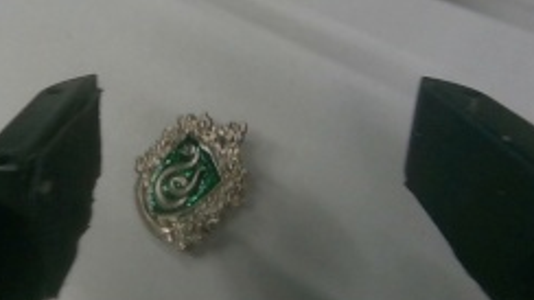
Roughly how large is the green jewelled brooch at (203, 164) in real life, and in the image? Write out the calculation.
True size ≈ 3.8 cm
Edges: (147, 221), (243, 125)
Size in the image = √((243 − 147)² + (221 − 125)²) = 136 px
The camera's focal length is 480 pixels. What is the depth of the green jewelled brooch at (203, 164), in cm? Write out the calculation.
Depth = focal length × true size ÷ size in the image = 480 × 3.8 ÷ 136 = 13.4 cm
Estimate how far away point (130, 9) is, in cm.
18.5
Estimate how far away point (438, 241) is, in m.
0.123
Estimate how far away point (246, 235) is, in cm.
13.2
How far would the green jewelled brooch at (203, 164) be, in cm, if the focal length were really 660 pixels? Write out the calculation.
Depth = focal length × true size ÷ size in the image = 660 × 3.8 ÷ 136 = 18.4 cm
